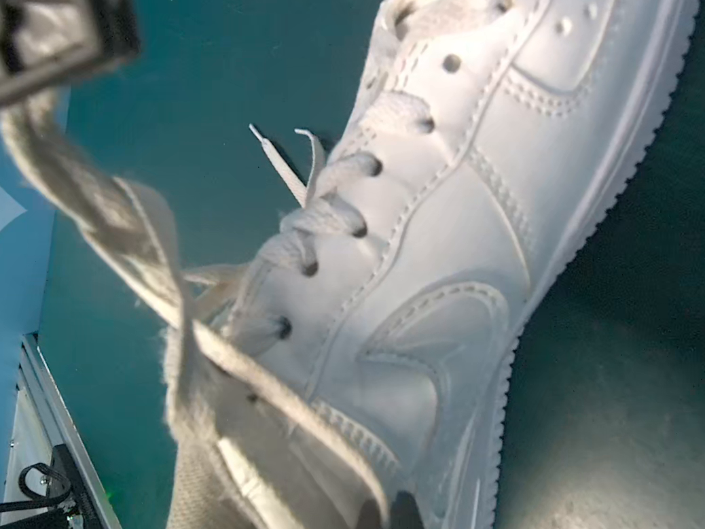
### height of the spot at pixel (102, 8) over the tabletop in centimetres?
13.3

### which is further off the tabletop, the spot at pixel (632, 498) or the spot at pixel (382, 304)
spot at pixel (382, 304)

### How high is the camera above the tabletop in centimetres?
15.3

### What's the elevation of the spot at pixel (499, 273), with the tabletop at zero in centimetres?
5.5

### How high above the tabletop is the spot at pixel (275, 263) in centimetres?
9.6

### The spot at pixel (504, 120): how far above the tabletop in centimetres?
6.2

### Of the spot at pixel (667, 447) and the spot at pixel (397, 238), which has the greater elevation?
spot at pixel (397, 238)

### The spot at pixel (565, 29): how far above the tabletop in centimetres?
5.5

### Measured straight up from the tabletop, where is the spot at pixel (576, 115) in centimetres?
4.7

